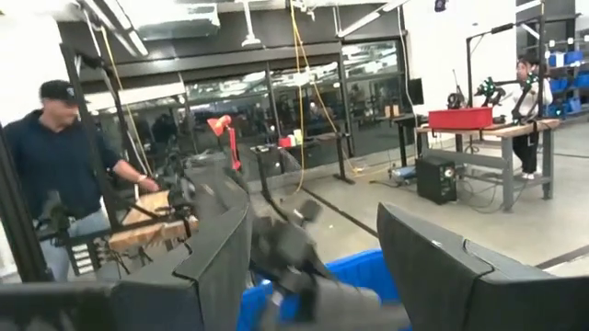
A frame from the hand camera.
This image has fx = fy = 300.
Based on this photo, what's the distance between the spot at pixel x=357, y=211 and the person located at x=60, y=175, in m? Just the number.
3.01
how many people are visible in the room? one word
Two
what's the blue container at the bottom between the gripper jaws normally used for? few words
holding or storing items
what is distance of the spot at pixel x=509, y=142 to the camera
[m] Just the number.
2.95
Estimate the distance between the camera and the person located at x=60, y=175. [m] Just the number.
1.71
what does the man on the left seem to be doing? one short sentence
He's standing at a workstation, reaching toward the equipment on it.
